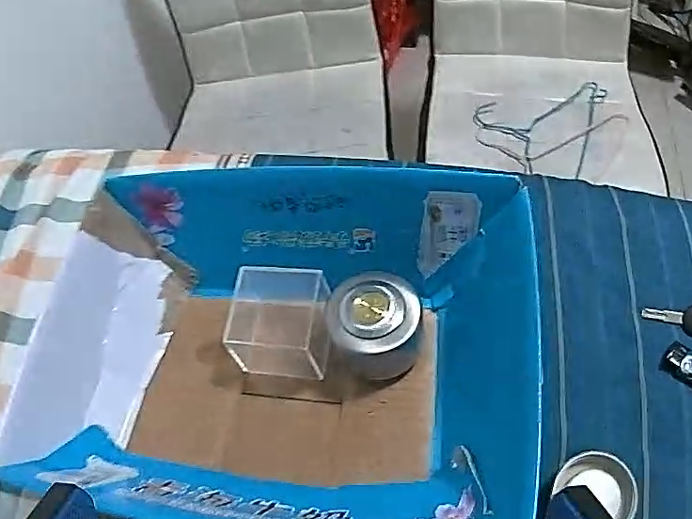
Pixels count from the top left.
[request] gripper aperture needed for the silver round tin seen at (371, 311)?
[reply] 6.4 centimetres
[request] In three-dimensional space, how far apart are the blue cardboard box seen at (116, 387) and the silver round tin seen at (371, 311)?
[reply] 21.6 centimetres
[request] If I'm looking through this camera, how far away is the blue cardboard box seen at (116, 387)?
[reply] 45.0 centimetres
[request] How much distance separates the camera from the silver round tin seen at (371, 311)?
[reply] 39.6 centimetres
